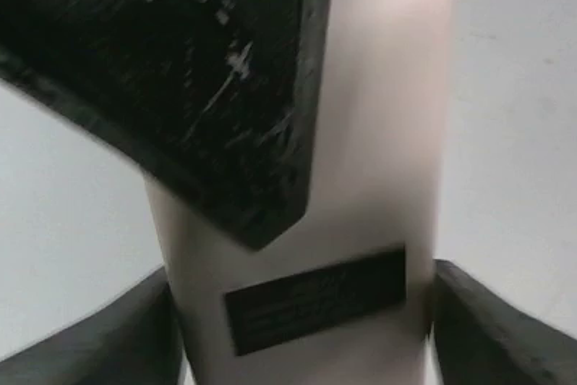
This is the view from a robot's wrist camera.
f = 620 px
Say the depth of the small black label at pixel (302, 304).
0.119 m

